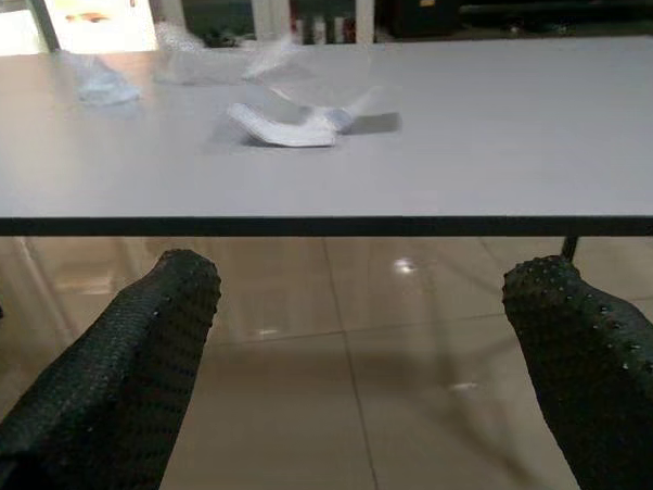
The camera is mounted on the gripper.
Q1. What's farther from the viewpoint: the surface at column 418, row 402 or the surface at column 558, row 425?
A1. surface at column 418, row 402

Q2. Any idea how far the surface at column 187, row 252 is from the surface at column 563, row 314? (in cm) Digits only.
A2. 7.6

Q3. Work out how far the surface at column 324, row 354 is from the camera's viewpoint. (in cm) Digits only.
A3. 108.3

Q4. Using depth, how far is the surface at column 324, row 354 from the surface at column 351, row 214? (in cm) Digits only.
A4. 84.1

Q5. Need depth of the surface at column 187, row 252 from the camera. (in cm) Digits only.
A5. 9.6

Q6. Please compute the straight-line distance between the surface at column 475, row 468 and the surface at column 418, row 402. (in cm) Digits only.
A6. 16.9

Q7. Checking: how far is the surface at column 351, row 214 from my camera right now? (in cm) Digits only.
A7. 29.4

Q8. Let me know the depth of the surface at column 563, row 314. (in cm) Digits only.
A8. 8.0

